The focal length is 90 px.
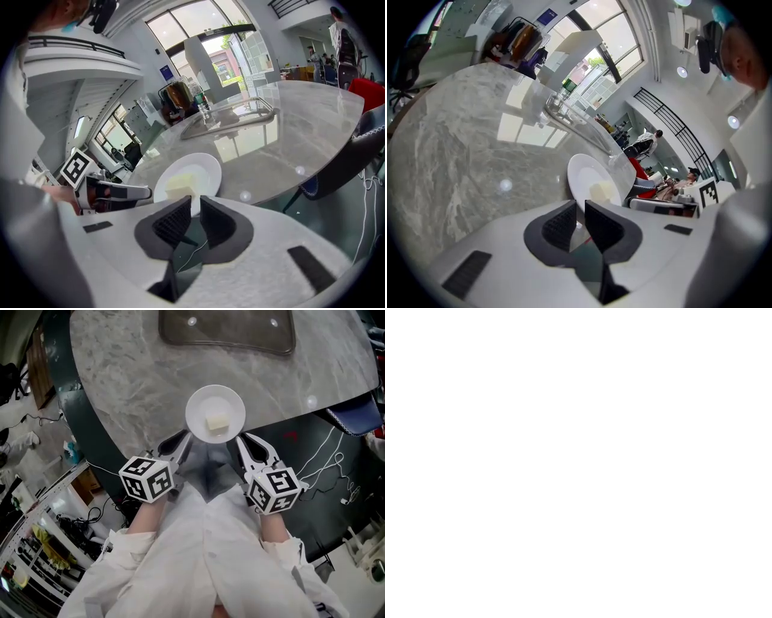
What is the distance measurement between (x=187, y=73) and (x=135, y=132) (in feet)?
9.366

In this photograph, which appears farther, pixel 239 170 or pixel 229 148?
pixel 229 148

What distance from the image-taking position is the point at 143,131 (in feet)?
9.723

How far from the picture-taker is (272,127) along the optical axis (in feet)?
0.593

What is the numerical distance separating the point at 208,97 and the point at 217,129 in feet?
7.642

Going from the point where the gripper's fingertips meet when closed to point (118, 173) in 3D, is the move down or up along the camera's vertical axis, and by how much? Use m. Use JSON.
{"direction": "down", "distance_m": 1.195}

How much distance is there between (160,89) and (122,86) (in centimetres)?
158.8

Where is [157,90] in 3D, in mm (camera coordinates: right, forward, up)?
(-1214, 2613, 2029)

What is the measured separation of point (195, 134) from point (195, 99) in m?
0.284

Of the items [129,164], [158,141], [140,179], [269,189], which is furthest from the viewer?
[129,164]

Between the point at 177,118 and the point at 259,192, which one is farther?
the point at 177,118

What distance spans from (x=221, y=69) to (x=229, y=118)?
410.6cm

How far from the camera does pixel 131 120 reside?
2755 millimetres

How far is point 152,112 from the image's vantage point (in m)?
2.652

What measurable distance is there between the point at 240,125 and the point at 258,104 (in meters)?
0.176

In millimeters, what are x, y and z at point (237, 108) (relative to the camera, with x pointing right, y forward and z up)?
(193, 362, 188)

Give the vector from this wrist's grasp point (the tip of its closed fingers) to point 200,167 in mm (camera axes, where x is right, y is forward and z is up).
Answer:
(20, 89, 16)

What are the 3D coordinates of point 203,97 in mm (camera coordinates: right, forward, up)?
(58, 496, 321)

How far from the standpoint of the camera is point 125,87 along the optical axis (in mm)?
2393

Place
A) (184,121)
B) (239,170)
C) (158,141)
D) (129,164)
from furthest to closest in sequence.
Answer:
(129,164), (184,121), (158,141), (239,170)

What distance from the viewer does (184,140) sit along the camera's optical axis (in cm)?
36.0

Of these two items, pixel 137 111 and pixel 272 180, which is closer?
pixel 272 180

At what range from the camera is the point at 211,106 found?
61.6 cm

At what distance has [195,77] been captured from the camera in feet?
8.868

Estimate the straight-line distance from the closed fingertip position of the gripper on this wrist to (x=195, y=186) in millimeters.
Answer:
55

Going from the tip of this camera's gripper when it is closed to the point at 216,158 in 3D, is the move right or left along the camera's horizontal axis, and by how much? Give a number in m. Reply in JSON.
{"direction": "right", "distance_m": 0.056}

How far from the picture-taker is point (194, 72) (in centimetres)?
197.6
